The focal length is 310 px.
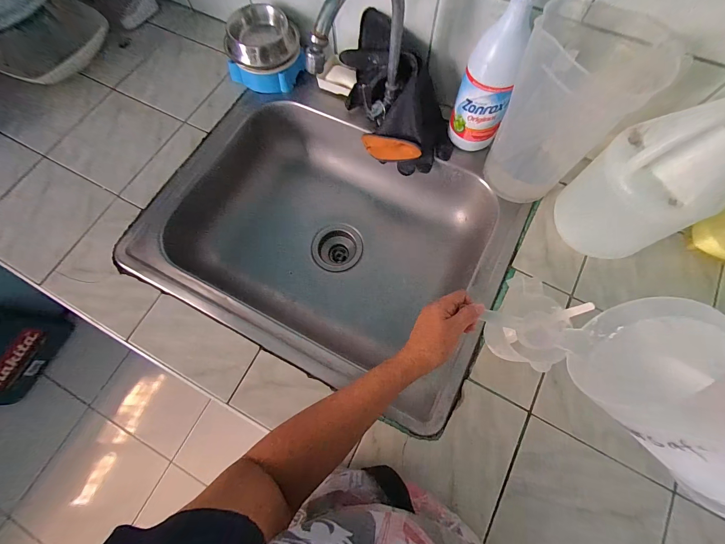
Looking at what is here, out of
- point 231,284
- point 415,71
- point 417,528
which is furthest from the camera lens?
point 231,284

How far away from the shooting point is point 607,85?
0.44 m

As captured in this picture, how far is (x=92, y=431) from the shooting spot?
3.795ft

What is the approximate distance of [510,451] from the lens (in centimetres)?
44.1

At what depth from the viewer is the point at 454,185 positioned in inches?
25.42

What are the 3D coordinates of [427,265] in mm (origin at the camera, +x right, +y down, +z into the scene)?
(145, -14, 692)

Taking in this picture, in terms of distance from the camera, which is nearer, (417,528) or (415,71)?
(417,528)

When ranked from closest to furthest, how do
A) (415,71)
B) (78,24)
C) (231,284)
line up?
(415,71) → (231,284) → (78,24)

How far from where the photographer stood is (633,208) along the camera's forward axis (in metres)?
0.40

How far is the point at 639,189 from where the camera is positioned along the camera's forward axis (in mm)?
387

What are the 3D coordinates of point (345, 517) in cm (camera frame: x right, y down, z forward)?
(-1.3, 18.8, 23.7)

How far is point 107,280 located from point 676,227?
859 mm

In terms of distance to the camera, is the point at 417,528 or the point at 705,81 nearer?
the point at 417,528

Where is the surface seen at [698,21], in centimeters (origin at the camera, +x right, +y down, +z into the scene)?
(39.5, -29.4, 36.5)

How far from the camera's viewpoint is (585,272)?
52.1 cm

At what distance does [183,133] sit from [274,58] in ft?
0.79

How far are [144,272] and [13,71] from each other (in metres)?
0.62

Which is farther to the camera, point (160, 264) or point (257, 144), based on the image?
point (257, 144)

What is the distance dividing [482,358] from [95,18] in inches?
44.16

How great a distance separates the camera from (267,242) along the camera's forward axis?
0.69 metres

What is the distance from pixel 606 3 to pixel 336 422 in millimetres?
599

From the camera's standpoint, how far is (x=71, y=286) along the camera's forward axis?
21.50 inches

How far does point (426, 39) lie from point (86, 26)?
2.588ft
